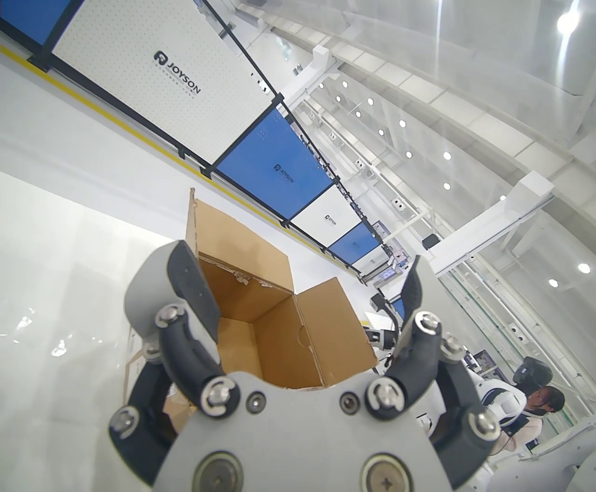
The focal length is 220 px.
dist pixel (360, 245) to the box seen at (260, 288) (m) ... 4.695
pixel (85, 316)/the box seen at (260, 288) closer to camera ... pixel (85, 316)
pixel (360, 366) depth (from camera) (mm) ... 441
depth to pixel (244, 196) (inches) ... 115.9
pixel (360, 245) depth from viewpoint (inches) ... 196.8
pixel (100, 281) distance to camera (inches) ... 14.7
